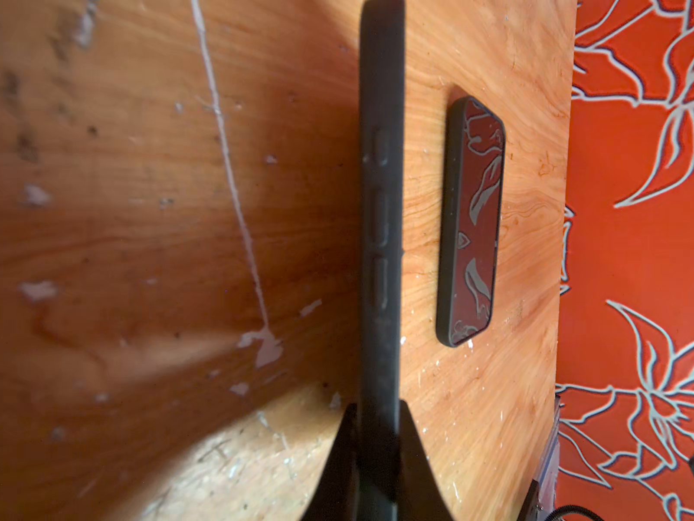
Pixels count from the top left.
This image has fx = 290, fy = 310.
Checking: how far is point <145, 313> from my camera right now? 80 millimetres
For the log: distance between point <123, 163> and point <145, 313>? 35 millimetres
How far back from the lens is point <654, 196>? 435 millimetres
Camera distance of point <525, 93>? 272 millimetres
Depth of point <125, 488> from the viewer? 82 millimetres
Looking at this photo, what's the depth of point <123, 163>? 74 millimetres
